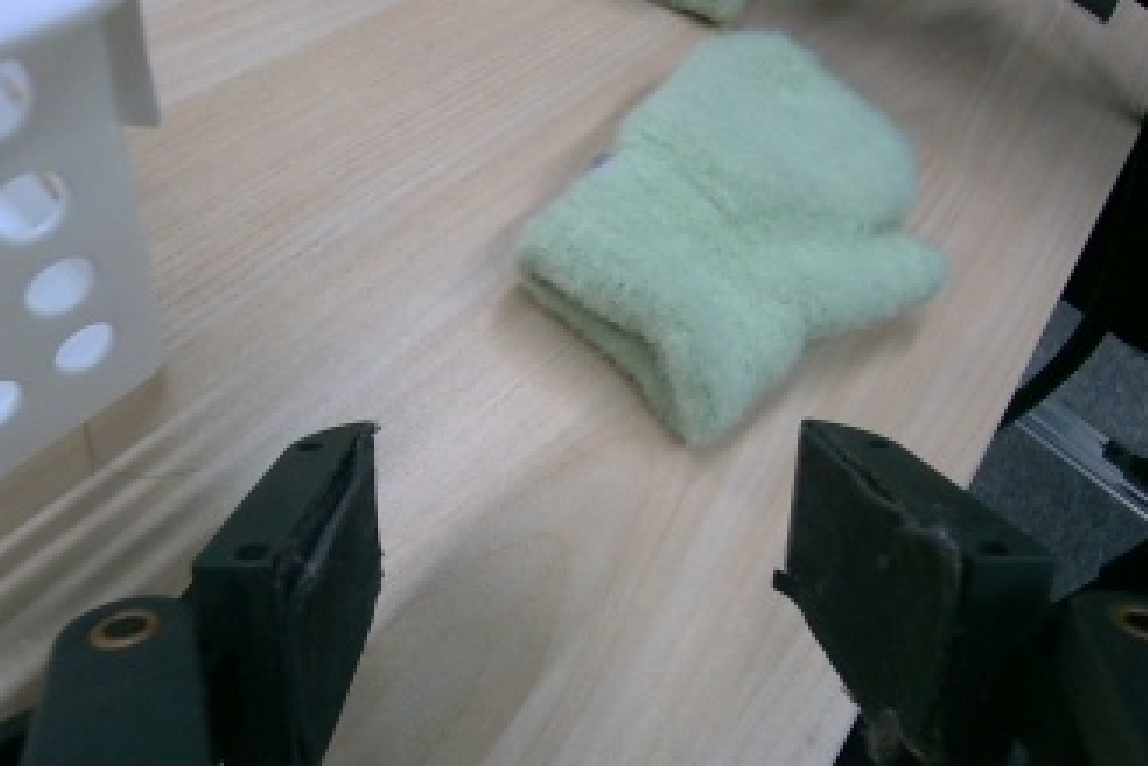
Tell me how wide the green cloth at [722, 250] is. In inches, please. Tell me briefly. About 2.6 inches, judging by the image.
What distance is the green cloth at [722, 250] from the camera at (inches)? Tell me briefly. About 6.2 inches from the camera.
